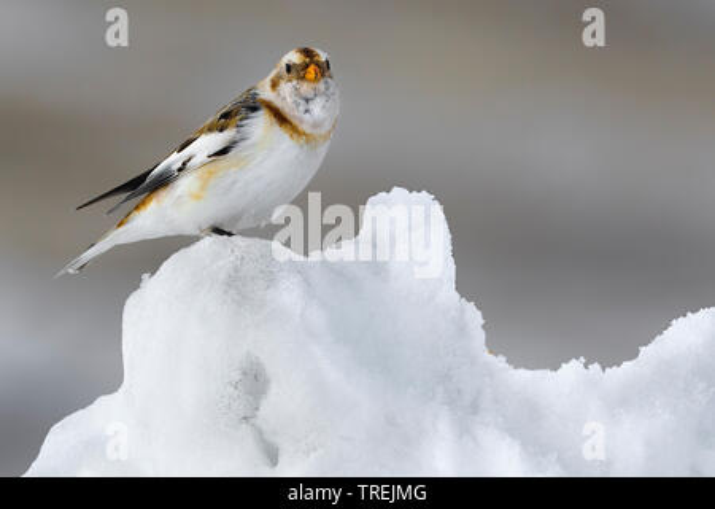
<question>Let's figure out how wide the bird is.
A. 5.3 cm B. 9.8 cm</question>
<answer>A</answer>
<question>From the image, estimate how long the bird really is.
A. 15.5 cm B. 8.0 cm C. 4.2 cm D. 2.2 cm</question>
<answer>A</answer>
